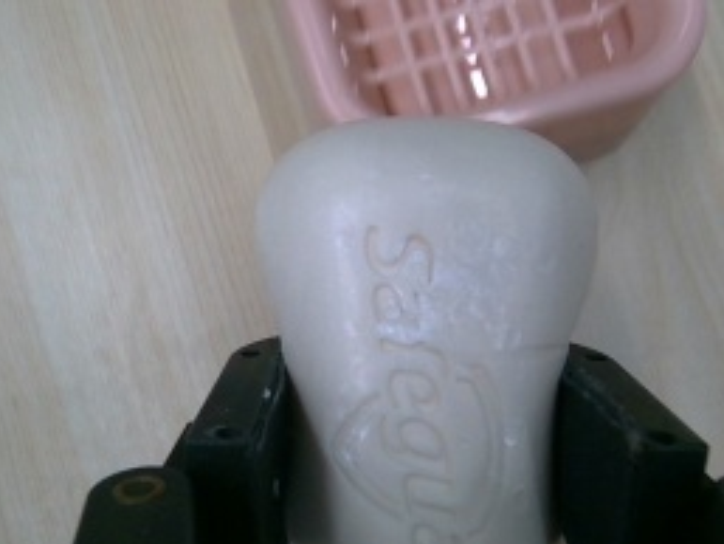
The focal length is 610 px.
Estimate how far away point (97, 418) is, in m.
0.15
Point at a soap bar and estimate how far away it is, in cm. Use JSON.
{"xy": [426, 232], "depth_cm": 7.0}
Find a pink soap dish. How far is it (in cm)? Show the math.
Position in the image: (559, 66)
Edges: (311, 80), (671, 80)
Size in pixels = 671 - 311 = 360 px
True size ≈ 7.4 cm
Depth = focal length · true size / size in pixels = 610 · 7.4 / 360 = 12.5 cm
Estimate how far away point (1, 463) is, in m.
0.15
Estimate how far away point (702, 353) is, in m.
0.16
